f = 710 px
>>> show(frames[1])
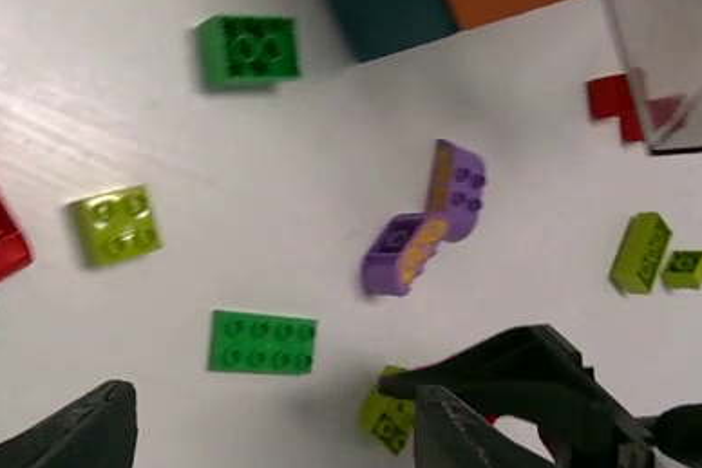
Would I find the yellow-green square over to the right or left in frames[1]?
Left.
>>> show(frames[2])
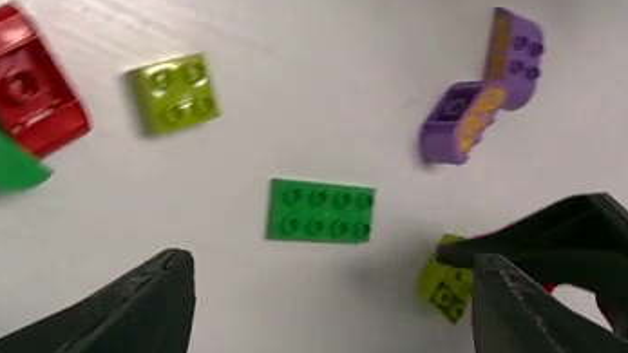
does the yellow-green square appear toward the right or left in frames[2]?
Left.
